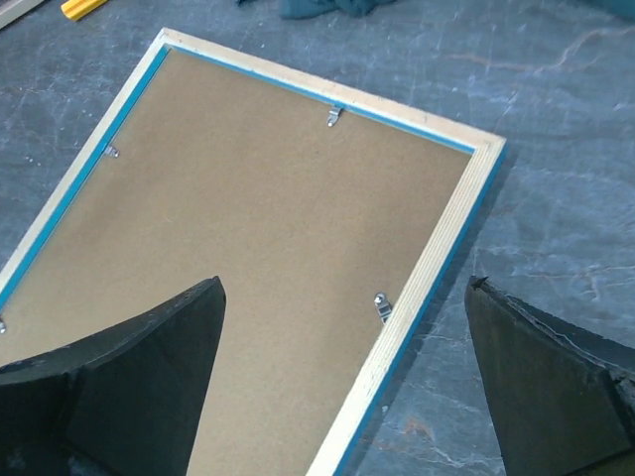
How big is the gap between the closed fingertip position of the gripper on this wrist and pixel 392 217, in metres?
0.15

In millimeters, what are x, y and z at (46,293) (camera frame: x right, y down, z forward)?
(-229, 47, 379)

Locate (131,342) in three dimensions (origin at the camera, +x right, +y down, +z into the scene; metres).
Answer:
(-0.038, 0.022, 0.091)

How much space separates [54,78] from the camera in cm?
47.9

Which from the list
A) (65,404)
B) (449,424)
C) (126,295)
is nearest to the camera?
(65,404)

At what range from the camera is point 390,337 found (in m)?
0.26

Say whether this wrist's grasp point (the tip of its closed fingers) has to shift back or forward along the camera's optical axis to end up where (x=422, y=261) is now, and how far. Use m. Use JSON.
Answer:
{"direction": "forward", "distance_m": 0.118}

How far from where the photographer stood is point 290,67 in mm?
373

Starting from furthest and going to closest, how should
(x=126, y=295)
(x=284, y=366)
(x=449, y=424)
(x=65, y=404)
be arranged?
(x=126, y=295)
(x=284, y=366)
(x=449, y=424)
(x=65, y=404)

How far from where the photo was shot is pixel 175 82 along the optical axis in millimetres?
400

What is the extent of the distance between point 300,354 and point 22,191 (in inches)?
13.50

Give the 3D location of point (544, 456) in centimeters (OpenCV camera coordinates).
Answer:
(4.8, 4.6, 8.7)

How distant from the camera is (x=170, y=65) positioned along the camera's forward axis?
40.9cm

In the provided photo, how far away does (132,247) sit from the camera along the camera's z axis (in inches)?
14.19

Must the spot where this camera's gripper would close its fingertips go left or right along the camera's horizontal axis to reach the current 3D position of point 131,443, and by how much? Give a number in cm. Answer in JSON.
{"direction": "left", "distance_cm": 4.7}

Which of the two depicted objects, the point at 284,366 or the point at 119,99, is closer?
the point at 284,366

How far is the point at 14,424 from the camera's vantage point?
60 mm

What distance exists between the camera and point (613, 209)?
25.3 centimetres

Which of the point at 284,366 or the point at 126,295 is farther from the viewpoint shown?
the point at 126,295

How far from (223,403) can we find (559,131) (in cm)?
29.3

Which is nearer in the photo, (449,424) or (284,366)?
(449,424)

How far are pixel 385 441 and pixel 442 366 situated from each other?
58 mm

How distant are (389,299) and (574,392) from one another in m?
0.20

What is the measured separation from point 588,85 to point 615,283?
0.451ft

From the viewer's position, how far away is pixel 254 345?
300 mm

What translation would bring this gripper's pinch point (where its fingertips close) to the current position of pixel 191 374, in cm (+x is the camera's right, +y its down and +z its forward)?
(-4.4, 2.0, -2.8)

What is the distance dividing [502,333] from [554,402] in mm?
29
